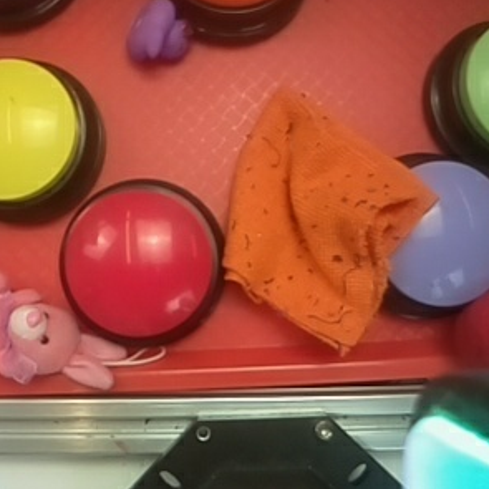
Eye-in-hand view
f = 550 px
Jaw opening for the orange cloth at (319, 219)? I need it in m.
In reality, the orange cloth at (319, 219) is 0.09 m wide.
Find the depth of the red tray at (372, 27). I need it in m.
The red tray at (372, 27) has a depth from the camera of 0.30 m.
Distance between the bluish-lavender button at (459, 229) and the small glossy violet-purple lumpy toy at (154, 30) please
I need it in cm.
distance from the bluish-lavender button at (459, 229) to the small glossy violet-purple lumpy toy at (154, 30) is roughly 18 cm
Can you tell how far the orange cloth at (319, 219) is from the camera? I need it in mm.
The distance between the lens and the orange cloth at (319, 219) is 261 mm.
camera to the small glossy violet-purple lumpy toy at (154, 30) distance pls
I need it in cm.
The small glossy violet-purple lumpy toy at (154, 30) lies at roughly 27 cm from the camera.
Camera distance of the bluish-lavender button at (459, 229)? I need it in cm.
The range from the camera to the bluish-lavender button at (459, 229) is 26 cm.
